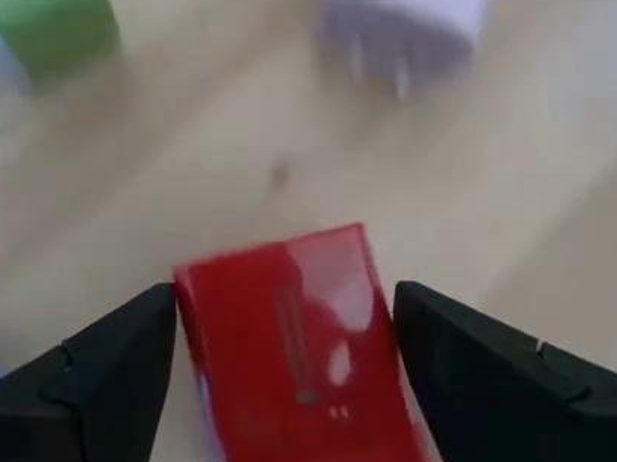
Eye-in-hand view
the spot at (231, 167) distance from lens = 5.3 inches
deeper of the spot at (592, 150) and the spot at (95, 303) = the spot at (592, 150)
Euclidean the spot at (174, 32)–the spot at (592, 150) = 5.0 inches
lens-to-spot at (310, 267) distance = 3.9 inches
the spot at (243, 327)–the spot at (95, 303) distance = 2.0 inches
3D dist the spot at (231, 167) to the spot at (254, 327) = 2.2 inches
front-most of the spot at (174, 32), the spot at (254, 327) = the spot at (254, 327)
